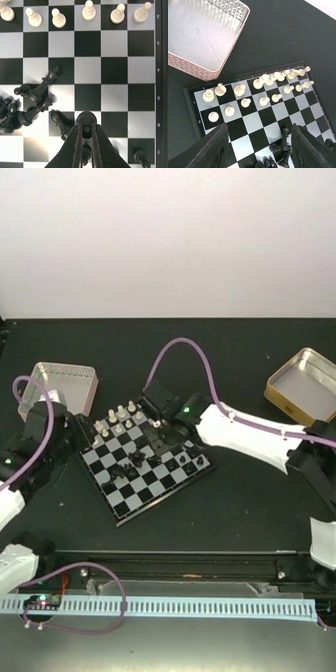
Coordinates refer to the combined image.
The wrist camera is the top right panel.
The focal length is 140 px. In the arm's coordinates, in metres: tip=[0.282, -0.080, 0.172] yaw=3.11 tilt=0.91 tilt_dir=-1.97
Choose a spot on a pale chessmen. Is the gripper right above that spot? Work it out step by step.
Pale chessmen: at (262, 82)
Spot straight below the gripper: (221, 136)
Offset right in the picture ≈ 0.055 m
Offset up in the picture ≈ 0.092 m
Picture right, in the arm's axes = (cos(yaw), sin(yaw)) = (cos(3.11), sin(3.11)) = (-1.000, 0.032)
Picture up, in the arm's axes = (-sin(yaw), cos(yaw)) = (-0.032, -1.000)
Move = offset right × picture right + offset up × picture up = 0.055 × (-1.000, 0.032) + 0.092 × (-0.032, -1.000) = (-0.058, -0.090) m
Goal = tip + move = (0.282, -0.080) + (-0.058, -0.090) = (0.224, -0.170) m
Distance to move = √((-0.058)² + (-0.090)²) = 0.107 m
Lined up (within 0.02 m)? 0.107 ≥ 0.02, so no
